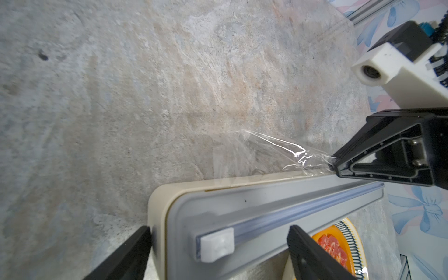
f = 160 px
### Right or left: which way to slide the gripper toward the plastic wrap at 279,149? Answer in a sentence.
I'm going with right.

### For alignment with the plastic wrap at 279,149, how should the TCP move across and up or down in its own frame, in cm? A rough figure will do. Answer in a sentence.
In the end effector's frame, pointing the fingers straight at the plastic wrap at 279,149 calls for a shift of 8 cm right and 2 cm down.

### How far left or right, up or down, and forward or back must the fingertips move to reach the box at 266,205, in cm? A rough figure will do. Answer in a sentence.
You'd move 3 cm right, 0 cm up and 2 cm forward.

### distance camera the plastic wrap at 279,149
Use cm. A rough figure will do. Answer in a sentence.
I'd estimate 22 cm.

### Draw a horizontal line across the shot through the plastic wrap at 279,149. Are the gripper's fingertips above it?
No.

